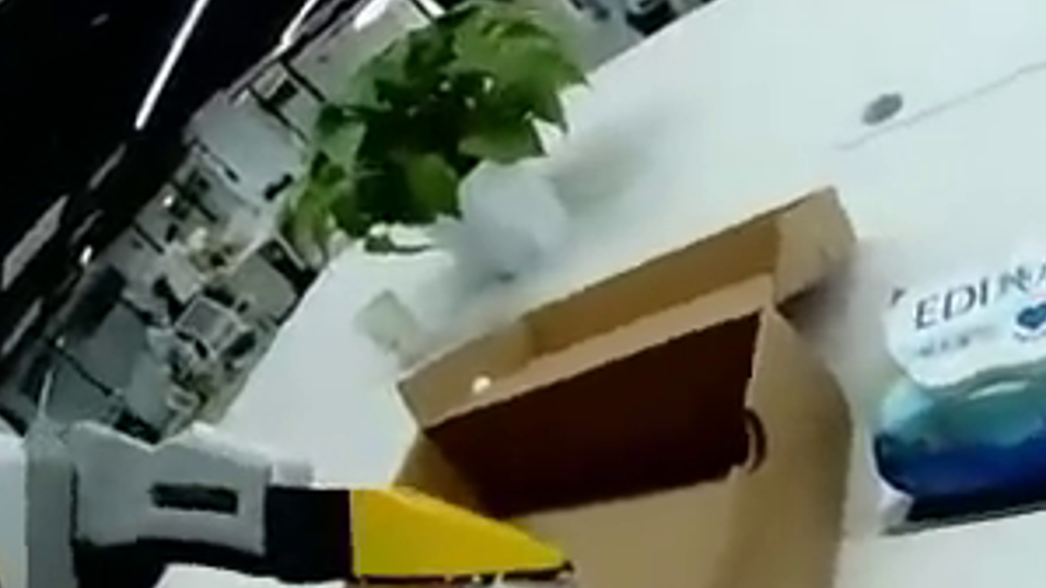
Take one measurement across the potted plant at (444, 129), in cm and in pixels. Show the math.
Actual size ≈ 23.7 cm
Opposite edges: (324, 111), (542, 144)
Size in pixels = √((542 - 324)² + (144 - 111)²) = 220 px
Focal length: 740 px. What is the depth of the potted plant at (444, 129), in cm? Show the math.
Distance = focal length × actual size / size in pixels = 740 × 23.7 / 220 = 79.7 cm
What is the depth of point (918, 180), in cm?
46.0
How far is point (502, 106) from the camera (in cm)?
76.9
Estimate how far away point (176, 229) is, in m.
5.871
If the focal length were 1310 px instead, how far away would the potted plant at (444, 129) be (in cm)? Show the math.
Distance = focal length × actual size / size in pixels = 1310 × 23.7 / 220 = 141.1 cm
